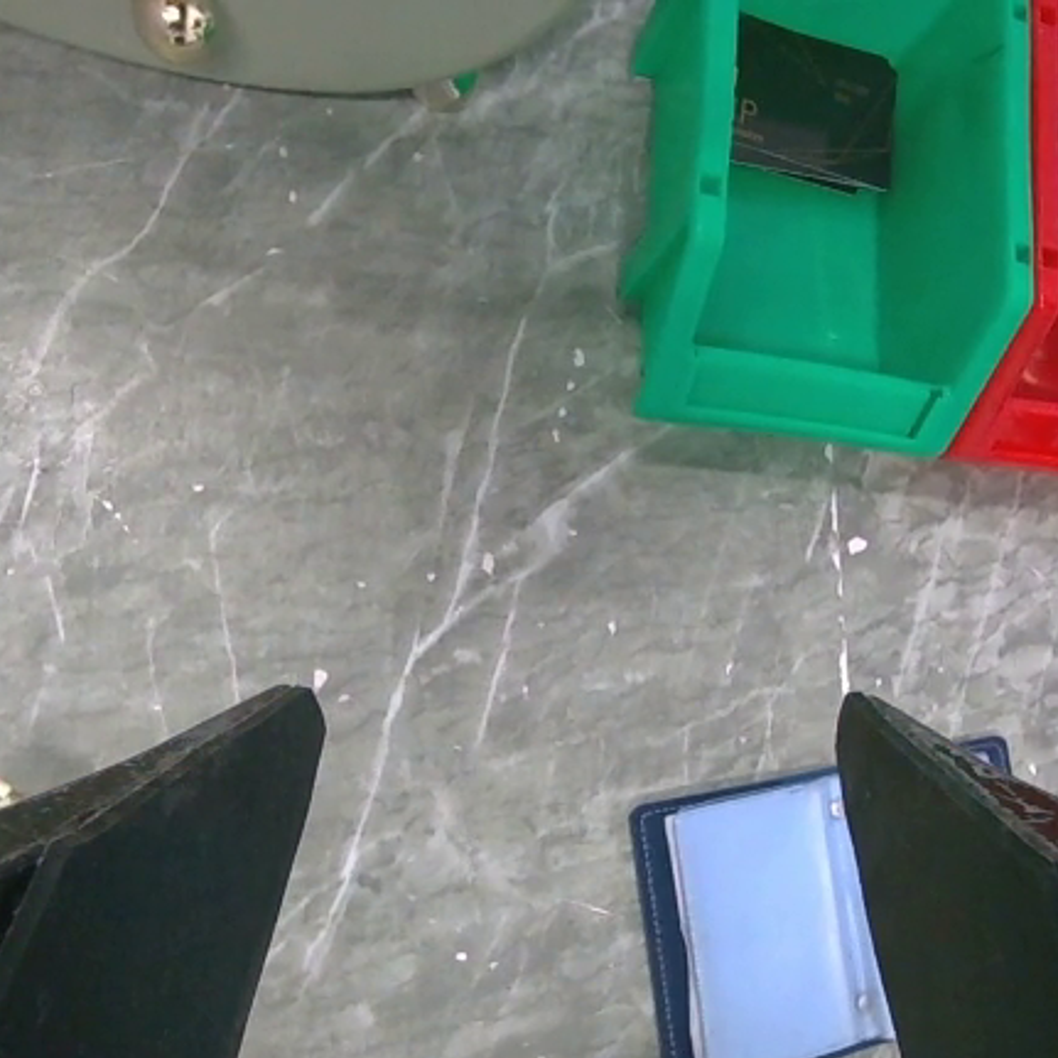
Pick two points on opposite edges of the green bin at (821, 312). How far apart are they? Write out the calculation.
Real span ≈ 12.8 cm
Opposite edges: (646, 228), (1032, 228)
Span in the image = 1032 - 646 = 386 px
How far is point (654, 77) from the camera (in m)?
0.364
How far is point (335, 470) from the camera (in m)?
0.319
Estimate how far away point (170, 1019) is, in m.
0.106
